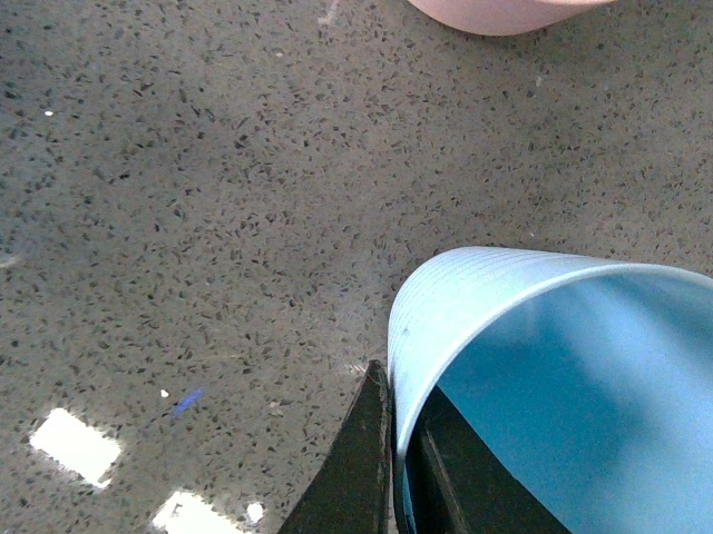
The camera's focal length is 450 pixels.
The distance between the lens and pixel (115, 303) is 14 centimeters.
From where the picture was taken, pixel (207, 28) is about 14 centimeters away.
The image puts pixel (606, 240) at a depth of 18 centimeters.
The camera sees pixel (159, 187) at a depth of 14 centimeters.
The range from the camera to pixel (392, 274) is 16 centimeters.
